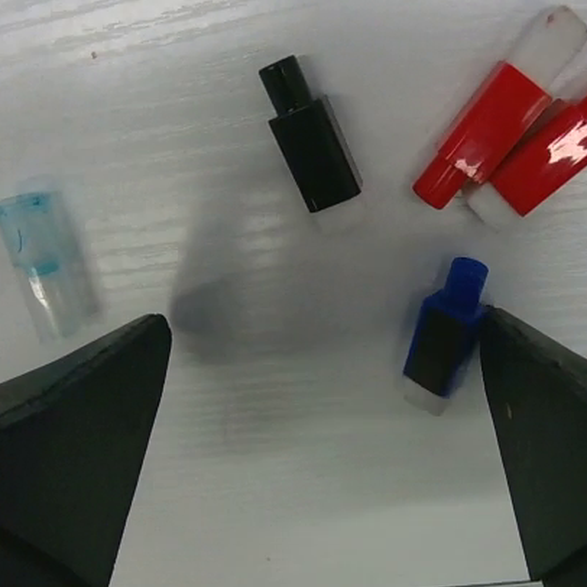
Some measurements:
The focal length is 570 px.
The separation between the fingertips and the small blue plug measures 0.034 meters.
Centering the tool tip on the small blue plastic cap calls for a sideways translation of 0.035 meters to the right.
